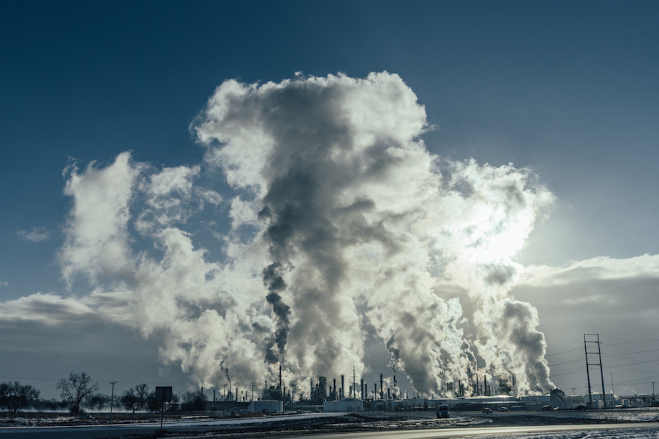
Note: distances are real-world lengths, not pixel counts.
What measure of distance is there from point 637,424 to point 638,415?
27372mm

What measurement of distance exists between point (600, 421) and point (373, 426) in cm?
2729

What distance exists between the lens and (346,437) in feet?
122

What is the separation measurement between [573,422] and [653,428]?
569 inches

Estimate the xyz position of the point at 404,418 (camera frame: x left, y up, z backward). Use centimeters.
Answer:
(-1162, -3102, -7838)

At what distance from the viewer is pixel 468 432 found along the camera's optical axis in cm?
4259

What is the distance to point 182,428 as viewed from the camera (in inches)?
2157

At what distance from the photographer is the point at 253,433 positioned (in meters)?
45.3

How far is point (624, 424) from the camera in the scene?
52.1 m

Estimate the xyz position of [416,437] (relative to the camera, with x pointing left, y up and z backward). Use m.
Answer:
(-6.37, -15.92, -36.81)

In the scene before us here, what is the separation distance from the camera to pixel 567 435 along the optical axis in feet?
121

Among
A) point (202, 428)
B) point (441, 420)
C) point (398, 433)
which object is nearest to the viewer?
point (398, 433)

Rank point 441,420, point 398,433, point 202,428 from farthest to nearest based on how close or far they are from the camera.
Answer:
point 441,420, point 202,428, point 398,433

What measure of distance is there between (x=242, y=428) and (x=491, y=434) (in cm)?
2770

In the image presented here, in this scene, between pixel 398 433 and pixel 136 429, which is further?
pixel 136 429

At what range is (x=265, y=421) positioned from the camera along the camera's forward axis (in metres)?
75.6

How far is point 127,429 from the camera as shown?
197 feet

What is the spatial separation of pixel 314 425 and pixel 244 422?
1721 centimetres

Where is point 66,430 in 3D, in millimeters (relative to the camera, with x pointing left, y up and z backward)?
(30586, -24638, -58750)

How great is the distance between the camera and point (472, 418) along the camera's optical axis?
78.9 metres

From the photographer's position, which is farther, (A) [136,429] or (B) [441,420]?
(B) [441,420]

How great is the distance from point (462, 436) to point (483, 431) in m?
8.59

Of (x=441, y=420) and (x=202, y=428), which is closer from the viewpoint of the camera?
(x=202, y=428)
